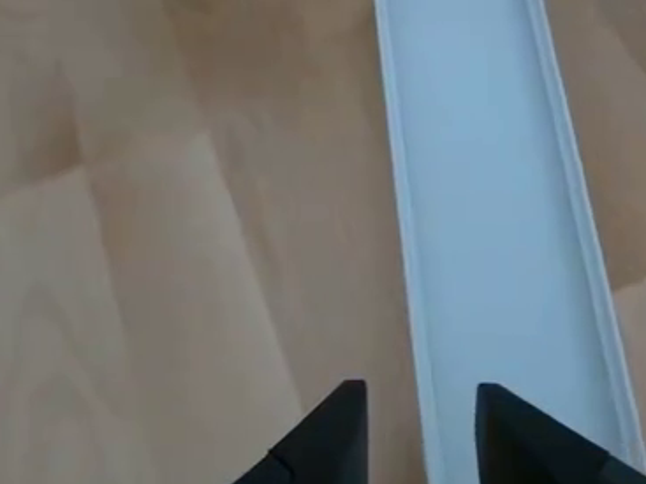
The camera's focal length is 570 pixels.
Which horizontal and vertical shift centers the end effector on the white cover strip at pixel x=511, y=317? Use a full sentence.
To face the white cover strip at pixel x=511, y=317 head-on, the hand should translate 30 mm right and 0 mm up.
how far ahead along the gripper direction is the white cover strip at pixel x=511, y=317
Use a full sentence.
Depth-wise, along the approach, the white cover strip at pixel x=511, y=317 lies in front of the fingers by 48 mm.
